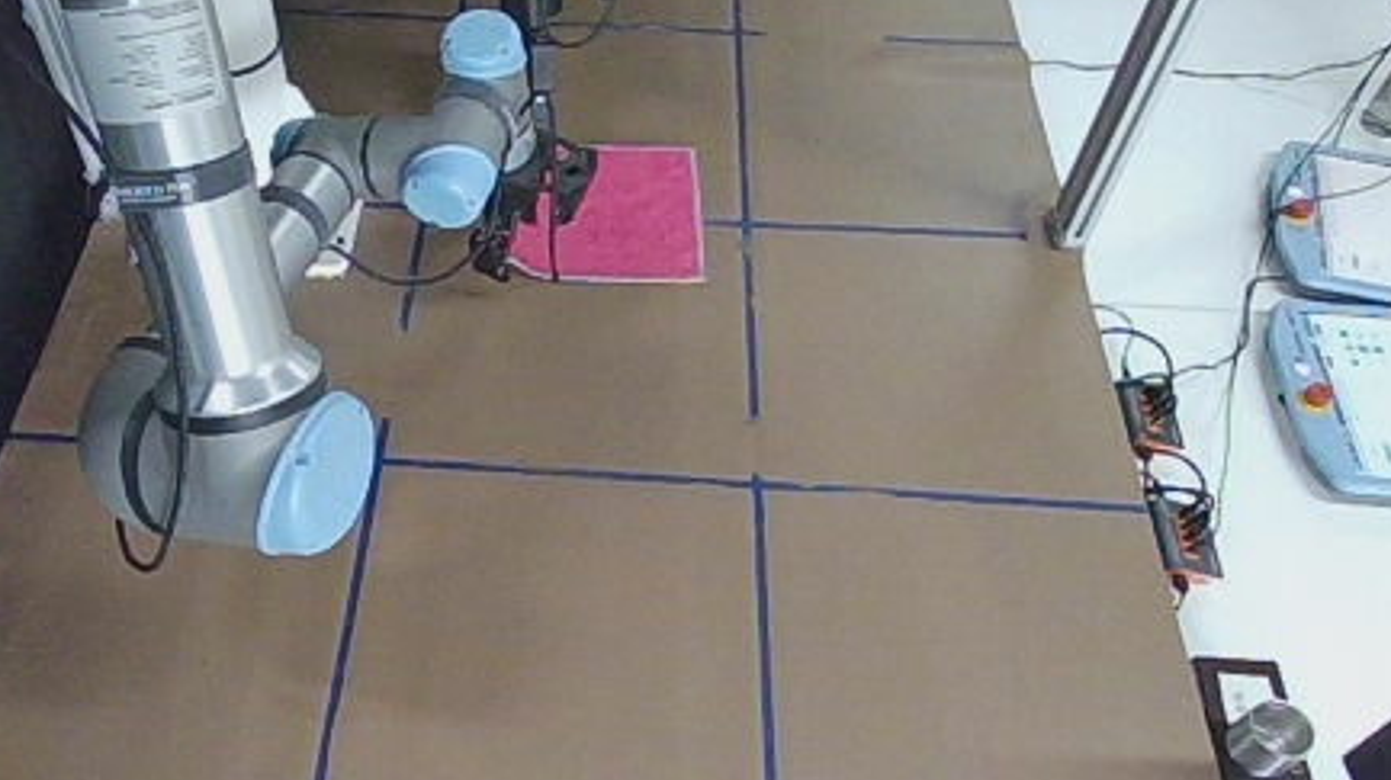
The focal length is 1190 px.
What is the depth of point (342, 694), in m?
1.102
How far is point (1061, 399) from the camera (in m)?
1.306
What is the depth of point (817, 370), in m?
1.335
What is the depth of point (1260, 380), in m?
1.457
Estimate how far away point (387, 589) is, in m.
1.167
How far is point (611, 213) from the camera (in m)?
1.473
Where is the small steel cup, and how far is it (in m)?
(1270, 739), 1.097 m
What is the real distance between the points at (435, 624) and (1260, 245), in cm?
124.2
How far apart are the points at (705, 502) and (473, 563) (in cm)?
24.9
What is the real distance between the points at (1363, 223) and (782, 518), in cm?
128.2
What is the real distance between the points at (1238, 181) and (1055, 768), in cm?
107.3
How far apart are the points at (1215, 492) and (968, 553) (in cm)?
35.8
